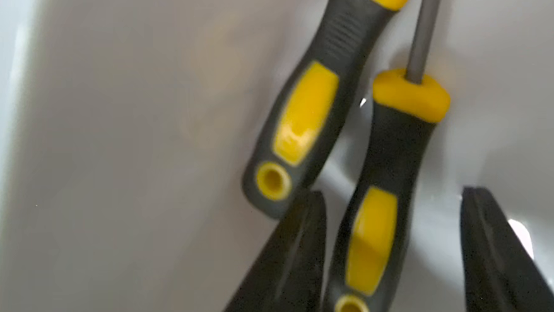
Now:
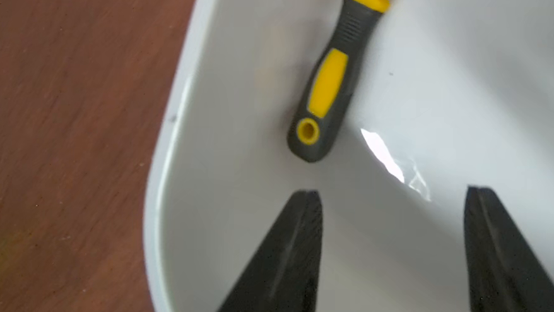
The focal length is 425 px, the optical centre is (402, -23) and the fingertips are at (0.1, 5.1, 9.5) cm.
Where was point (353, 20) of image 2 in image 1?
[348, 20]
